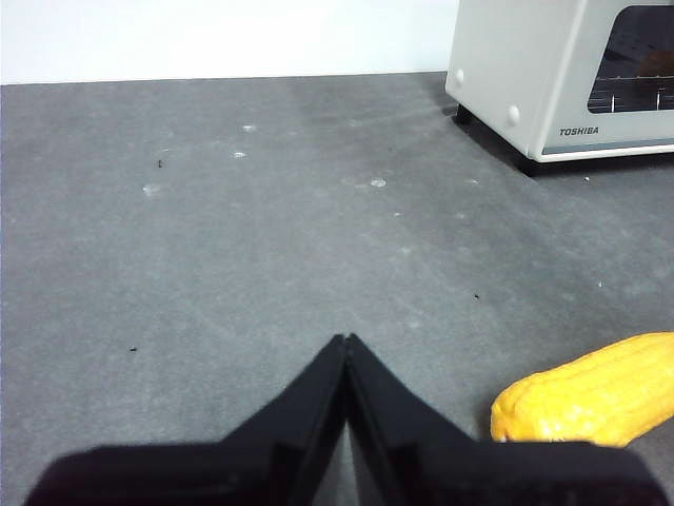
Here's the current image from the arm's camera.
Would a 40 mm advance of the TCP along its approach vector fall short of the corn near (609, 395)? yes
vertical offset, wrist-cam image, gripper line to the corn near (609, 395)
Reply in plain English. In the wrist camera image, the vertical offset of the corn near (609, 395) from the gripper's pointing line is 62 mm down.
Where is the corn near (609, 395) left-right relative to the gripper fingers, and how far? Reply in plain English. The lateral offset of the corn near (609, 395) from the gripper fingertips is 115 mm right.
